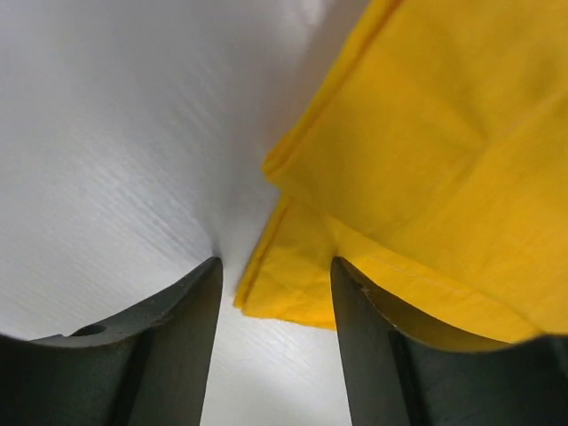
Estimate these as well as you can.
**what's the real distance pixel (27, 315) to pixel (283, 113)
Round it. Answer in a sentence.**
I'd say 6 in.

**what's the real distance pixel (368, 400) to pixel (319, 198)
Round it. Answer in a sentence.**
I'd say 3 in.

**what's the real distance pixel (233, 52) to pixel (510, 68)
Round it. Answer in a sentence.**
I'd say 3 in.

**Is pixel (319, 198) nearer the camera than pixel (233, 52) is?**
no

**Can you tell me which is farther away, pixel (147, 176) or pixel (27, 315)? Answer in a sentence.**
Pixel (27, 315), it's more distant.

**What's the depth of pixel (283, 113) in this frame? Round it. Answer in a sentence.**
Pixel (283, 113) sits about 4 in away.

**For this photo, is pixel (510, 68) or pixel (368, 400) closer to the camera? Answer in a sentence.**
The closer one is pixel (368, 400).

